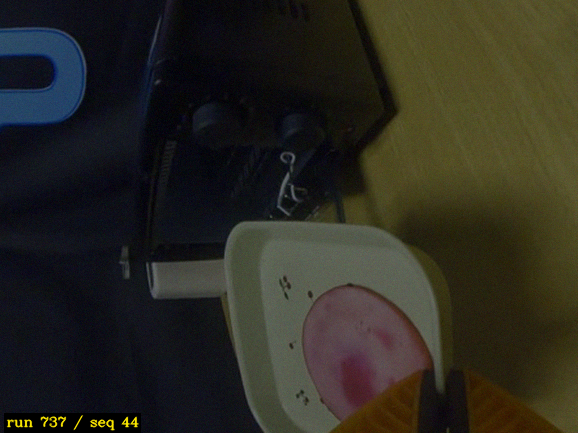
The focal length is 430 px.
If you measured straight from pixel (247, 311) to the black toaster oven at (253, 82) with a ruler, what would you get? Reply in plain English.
I get 0.166 m.
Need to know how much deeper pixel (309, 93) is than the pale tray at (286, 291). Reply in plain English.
By about 0.044 m.
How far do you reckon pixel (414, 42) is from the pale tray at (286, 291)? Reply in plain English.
My estimate is 0.233 m.
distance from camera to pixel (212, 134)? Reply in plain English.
0.283 m.
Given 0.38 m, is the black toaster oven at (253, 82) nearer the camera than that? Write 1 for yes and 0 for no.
1
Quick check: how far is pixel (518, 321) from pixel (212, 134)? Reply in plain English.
I'd say 0.245 m.
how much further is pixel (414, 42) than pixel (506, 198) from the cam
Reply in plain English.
0.066 m.
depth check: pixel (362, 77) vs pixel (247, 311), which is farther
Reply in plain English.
The farther one is pixel (362, 77).
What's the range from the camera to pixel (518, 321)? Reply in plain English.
I'd say 0.234 m.
